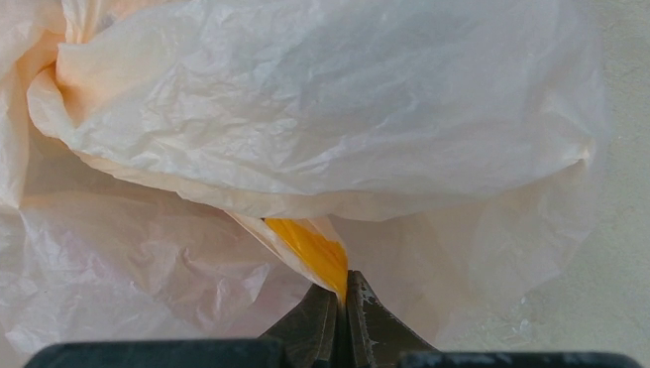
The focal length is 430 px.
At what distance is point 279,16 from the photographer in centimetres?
9.8

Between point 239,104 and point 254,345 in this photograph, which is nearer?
point 254,345

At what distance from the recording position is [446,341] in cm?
22.3

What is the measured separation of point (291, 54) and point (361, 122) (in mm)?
22

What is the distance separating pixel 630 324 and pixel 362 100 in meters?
0.212

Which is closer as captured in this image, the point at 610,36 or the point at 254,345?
the point at 254,345

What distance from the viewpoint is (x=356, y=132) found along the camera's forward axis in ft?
0.337

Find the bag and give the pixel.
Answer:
[313, 245]

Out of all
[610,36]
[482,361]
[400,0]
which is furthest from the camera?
[610,36]

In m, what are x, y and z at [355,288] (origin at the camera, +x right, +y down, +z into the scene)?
(0.009, 0.029, 0.118)

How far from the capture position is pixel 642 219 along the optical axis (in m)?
0.211

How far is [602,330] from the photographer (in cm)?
21.5

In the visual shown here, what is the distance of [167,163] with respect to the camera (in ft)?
0.352

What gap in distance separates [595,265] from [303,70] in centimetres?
20.0

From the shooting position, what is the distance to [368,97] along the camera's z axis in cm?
10.1

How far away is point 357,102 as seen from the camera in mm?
101

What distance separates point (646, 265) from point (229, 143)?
0.224 meters

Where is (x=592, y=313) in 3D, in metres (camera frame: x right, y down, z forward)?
(0.142, 0.069, 0.216)
